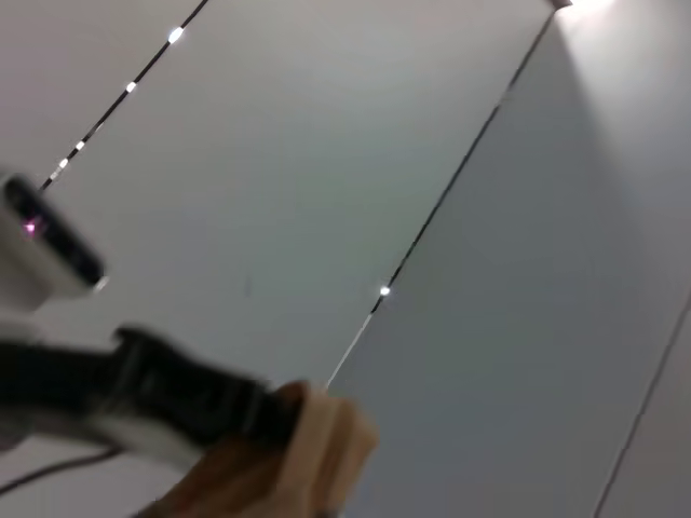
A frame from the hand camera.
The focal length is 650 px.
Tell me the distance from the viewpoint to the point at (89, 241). 666 millimeters
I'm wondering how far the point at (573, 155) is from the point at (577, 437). 367 millimeters
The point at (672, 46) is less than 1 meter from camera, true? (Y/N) Y
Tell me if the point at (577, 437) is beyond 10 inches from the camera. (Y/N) Y
